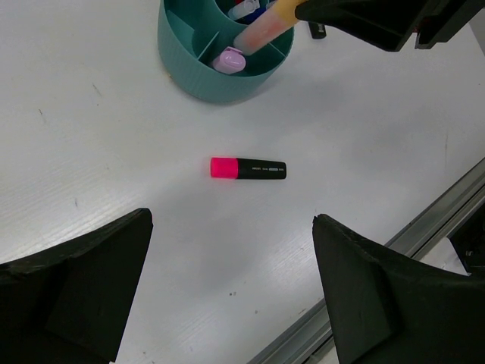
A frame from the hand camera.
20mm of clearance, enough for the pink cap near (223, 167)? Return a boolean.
False

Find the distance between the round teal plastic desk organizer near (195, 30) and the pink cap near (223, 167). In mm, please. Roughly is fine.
~164mm

